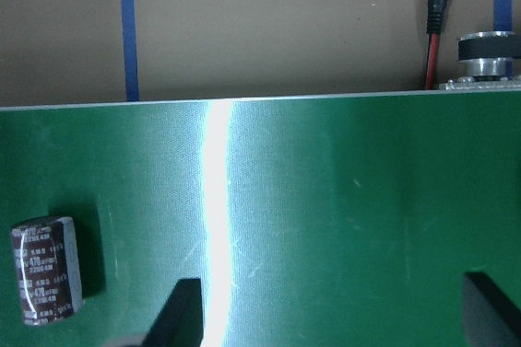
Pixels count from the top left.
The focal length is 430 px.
Can you estimate how long the capacitor is (millimeters)? No need to be exact.
Answer:
~55 mm
Estimate the distance between the camera and the capacitor. Report lengths in millimeters. No need to be exact.
Answer:
~221 mm
